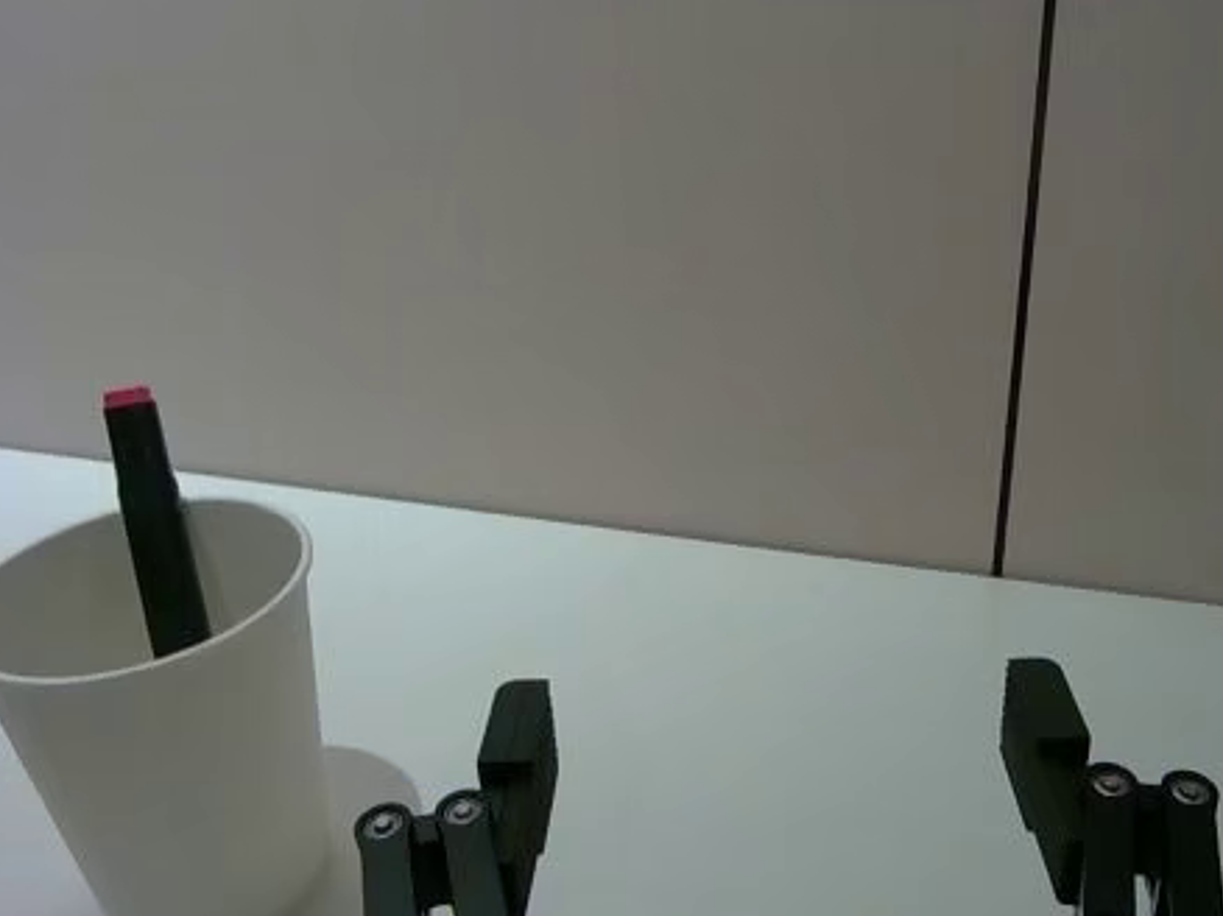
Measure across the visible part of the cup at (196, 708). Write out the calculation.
True span ≈ 13.2 cm
Edge pixels: (85, 522), (305, 892)
Span in pixels = √((305 − 85)² + (892 − 522)²) = 430 px
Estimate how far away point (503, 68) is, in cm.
47.1
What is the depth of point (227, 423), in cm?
58.3
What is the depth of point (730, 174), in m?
0.468
